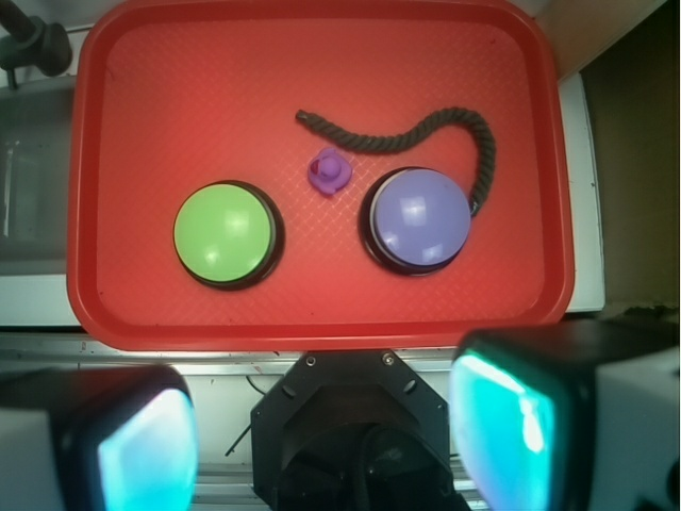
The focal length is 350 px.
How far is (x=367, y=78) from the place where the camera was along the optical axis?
0.29 m

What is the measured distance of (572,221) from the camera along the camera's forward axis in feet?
0.90

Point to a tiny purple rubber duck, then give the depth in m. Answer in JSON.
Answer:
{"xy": [329, 171], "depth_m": 0.263}

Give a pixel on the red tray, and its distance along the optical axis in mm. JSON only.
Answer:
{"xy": [193, 95], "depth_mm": 290}

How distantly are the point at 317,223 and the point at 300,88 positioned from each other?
115mm

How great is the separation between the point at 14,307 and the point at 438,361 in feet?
1.23

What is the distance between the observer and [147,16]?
0.954 ft

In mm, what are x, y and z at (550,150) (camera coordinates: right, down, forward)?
(189, -92, 281)

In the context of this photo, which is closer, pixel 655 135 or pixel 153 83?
pixel 655 135

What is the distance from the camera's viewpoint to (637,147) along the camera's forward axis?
0.830ft

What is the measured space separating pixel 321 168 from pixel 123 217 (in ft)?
0.56

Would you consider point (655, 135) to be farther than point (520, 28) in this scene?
No

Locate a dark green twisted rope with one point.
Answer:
[425, 133]

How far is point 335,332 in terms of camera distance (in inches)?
10.79

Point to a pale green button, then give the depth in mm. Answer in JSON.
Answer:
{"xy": [226, 234], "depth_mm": 252}

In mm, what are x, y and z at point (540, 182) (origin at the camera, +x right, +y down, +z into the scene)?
(184, -66, 289)

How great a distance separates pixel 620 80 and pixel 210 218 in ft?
1.14

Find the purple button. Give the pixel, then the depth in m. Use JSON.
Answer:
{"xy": [420, 220], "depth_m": 0.252}

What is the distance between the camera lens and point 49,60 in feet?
0.97

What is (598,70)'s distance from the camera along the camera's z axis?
0.28 m

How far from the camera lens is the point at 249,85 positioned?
0.29 meters
